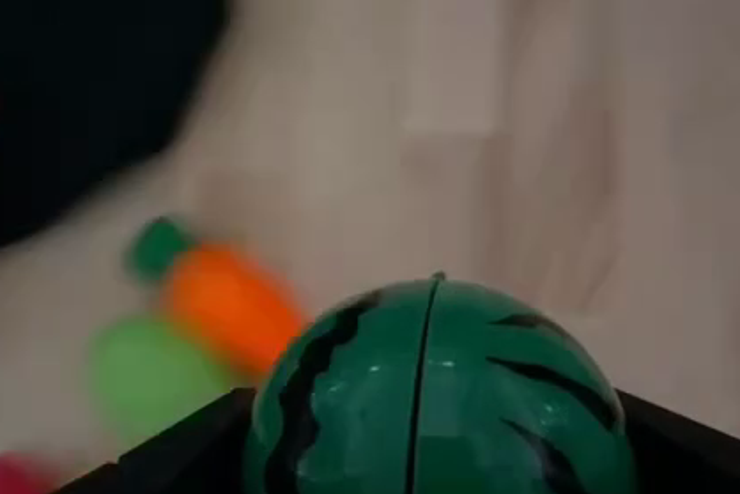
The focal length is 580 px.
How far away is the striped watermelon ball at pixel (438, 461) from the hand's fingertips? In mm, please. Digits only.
39
